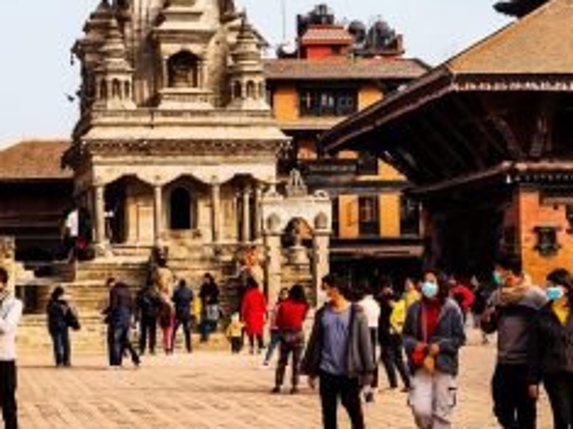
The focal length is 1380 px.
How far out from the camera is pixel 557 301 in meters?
11.6

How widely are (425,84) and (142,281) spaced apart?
1123cm

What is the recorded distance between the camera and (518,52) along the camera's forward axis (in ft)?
124

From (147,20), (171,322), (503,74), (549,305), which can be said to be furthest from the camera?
(147,20)

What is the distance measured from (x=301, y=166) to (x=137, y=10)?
50.8 feet

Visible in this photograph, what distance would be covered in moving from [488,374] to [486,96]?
1541 cm

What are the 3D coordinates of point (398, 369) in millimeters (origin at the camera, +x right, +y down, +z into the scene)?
(1689, 2345, 21563)

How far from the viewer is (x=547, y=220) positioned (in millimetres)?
38232

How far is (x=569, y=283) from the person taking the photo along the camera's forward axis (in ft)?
38.0

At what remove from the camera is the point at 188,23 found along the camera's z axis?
5645 centimetres

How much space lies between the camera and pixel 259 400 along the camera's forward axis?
1868cm

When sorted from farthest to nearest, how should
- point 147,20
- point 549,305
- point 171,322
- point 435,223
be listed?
point 147,20
point 435,223
point 171,322
point 549,305

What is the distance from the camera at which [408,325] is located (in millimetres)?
16433

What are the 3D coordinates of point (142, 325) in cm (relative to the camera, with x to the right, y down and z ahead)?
(-309, 237, 2972)

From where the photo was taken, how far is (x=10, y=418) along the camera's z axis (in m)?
12.3

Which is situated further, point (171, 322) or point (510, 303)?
point (171, 322)

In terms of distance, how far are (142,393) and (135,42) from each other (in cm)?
3860

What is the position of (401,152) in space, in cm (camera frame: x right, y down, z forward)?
(415, -229, 5106)

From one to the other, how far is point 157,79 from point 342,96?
15.6 metres

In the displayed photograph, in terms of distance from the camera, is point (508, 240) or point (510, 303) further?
point (508, 240)

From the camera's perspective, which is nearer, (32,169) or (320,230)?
(320,230)

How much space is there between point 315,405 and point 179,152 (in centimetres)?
3760

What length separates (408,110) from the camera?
40.6 m
